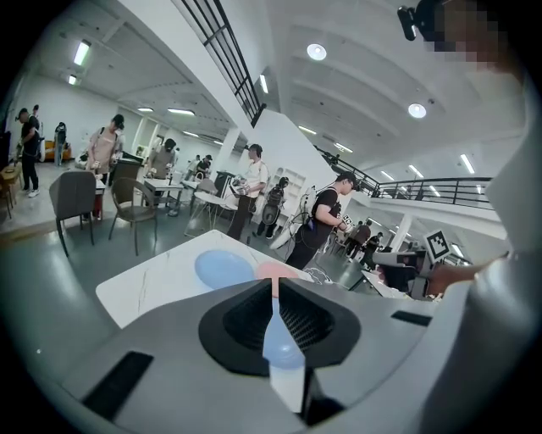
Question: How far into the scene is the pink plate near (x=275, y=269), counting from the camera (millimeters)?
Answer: 678 mm from the camera.

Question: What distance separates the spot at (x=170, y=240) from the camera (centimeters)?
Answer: Around 151.5 cm.

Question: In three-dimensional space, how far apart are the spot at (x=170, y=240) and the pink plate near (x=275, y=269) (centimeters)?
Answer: roughly 167.9 cm

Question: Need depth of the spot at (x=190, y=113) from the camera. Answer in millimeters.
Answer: Somewhere near 2652 mm.

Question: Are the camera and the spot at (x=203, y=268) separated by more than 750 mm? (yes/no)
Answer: no

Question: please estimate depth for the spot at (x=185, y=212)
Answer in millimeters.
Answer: Around 2483 mm.

